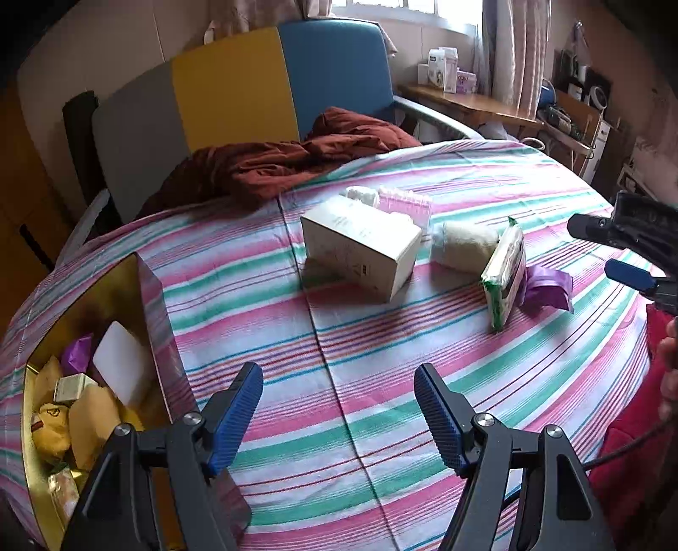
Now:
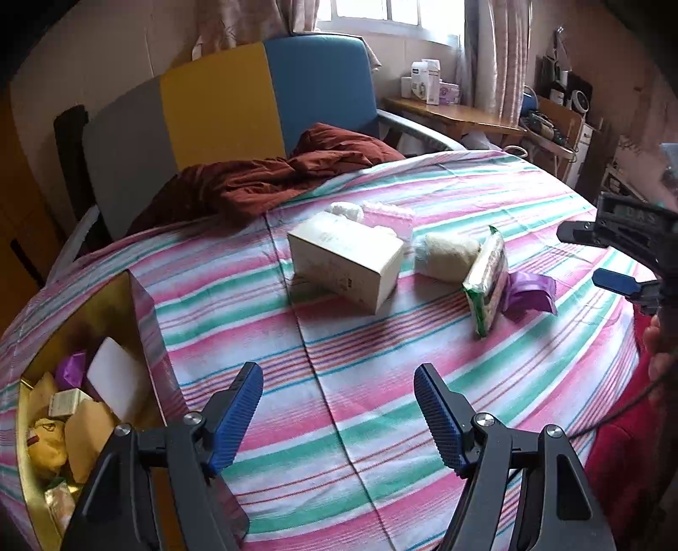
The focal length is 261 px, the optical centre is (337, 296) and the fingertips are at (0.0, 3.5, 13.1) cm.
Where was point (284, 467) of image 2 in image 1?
[289, 458]
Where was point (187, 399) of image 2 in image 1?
[192, 385]
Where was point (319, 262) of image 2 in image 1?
[333, 246]
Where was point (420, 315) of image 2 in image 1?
[436, 305]
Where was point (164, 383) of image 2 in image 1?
[170, 369]
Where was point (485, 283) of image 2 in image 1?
[503, 276]
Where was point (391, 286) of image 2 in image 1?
[406, 274]
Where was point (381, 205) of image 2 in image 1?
[398, 191]
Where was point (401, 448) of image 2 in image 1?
[410, 443]
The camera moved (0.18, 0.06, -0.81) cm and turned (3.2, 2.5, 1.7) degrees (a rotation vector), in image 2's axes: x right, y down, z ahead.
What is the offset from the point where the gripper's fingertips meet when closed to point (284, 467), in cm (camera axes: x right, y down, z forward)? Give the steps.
Same point in image 1: (289, 458)
Lens distortion: too large to triangulate
Depth ~ 14.9 cm
Right of the camera ~ -3.7 cm
Down from the camera ~ 11.8 cm
Offset = (right, down, depth) - fingertips = (-3.7, 11.8, 14.9) - (0.0, 3.5, 13.1) = (-3.7, 8.3, 1.8) cm
Would closing now pinch that exact spot? no
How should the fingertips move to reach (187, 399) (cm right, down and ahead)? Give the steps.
Same point in image 1: (192, 385)
Lens distortion: too large to triangulate
Depth ~ 18.3 cm
Right of the camera ~ -12.8 cm
Down from the camera ~ 8.8 cm
Offset = (right, down, depth) - fingertips = (-12.8, 8.8, 18.3) - (0.0, 3.5, 13.1) = (-12.8, 5.3, 5.2) cm
Would closing now pinch that exact spot? no
